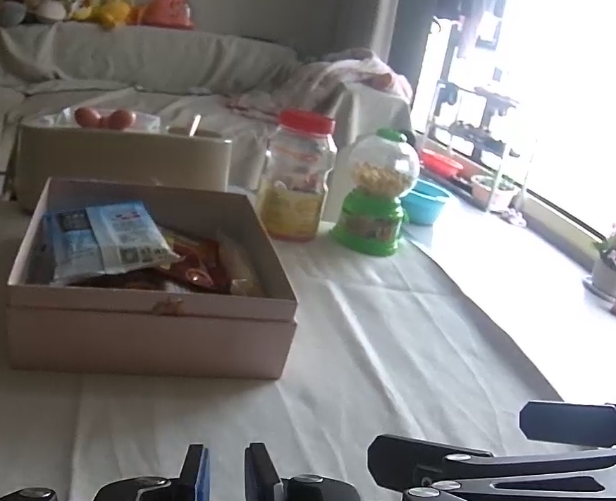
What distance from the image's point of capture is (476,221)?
308.9cm

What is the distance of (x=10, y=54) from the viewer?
179.4 cm

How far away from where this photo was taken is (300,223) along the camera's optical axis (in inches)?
24.50

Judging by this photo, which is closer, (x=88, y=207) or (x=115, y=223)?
(x=115, y=223)

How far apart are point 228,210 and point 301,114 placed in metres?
0.165

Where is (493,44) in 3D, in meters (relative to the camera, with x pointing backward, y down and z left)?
(-3.224, -1.410, -1.277)

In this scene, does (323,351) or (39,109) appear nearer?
(323,351)

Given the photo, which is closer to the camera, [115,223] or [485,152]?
[115,223]

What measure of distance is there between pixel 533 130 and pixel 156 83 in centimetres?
247.1

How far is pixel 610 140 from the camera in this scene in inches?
108.45

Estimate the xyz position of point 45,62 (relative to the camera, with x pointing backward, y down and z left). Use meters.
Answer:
(-1.868, -0.809, 1.026)

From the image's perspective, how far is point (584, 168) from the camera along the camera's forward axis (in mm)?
2961

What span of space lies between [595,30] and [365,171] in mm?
2963

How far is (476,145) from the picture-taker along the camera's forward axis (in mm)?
3715

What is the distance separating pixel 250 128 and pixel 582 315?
1.699 meters

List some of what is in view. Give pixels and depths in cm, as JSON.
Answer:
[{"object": "sofa", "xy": [82, 53], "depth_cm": 192.3}, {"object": "pink snack box", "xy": [152, 329], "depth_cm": 33.6}]

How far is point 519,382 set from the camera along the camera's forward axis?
1.526ft

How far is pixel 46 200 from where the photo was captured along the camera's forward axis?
17.53 inches
